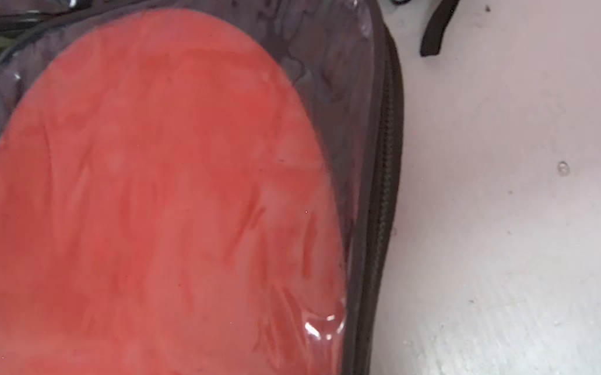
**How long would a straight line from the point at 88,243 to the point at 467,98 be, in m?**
0.163 meters

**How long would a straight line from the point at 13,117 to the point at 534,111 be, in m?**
0.224 meters

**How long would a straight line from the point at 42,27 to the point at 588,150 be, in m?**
0.237 meters

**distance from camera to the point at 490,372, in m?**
0.170 meters

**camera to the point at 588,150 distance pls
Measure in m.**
0.155 meters

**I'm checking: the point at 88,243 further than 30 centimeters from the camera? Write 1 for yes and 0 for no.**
0

